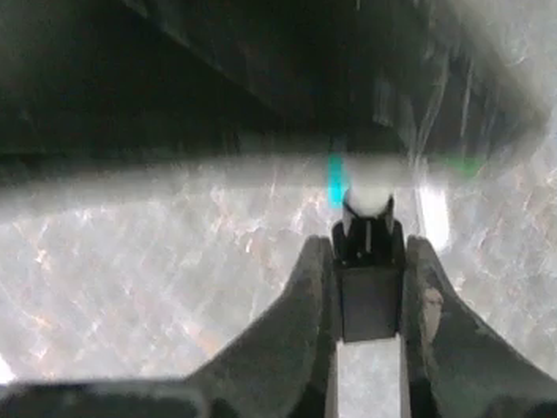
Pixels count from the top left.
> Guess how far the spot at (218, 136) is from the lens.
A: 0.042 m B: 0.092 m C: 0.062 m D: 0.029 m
B
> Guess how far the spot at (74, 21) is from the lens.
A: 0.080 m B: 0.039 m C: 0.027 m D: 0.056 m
A
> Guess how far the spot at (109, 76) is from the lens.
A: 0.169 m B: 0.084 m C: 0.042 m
B
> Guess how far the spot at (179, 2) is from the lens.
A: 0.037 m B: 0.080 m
B
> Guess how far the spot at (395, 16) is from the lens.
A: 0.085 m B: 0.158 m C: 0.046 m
A
